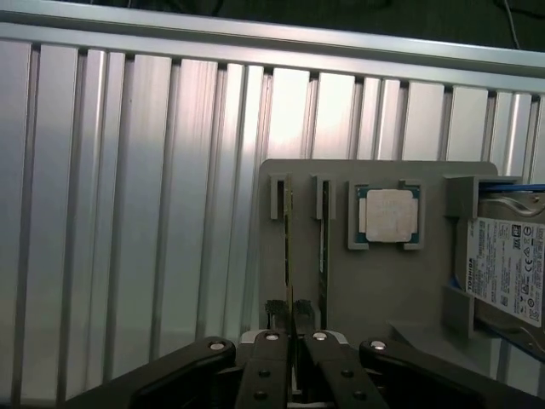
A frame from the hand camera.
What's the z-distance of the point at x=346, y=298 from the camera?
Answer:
28.5 cm
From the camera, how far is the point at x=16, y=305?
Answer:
28.8 cm
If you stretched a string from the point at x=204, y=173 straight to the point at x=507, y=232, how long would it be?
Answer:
23.0 cm
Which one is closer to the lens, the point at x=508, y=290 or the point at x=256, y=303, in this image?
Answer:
the point at x=508, y=290
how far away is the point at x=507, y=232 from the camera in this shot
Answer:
21.9 cm
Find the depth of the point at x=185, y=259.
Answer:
29.1 cm
